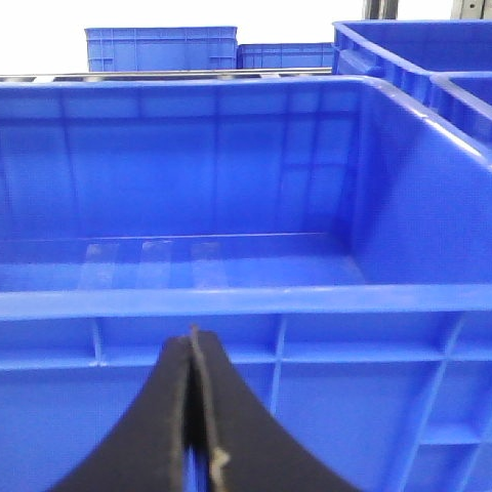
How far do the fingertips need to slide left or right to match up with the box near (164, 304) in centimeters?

left by 0.9

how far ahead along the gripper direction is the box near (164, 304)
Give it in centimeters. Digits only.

6.0

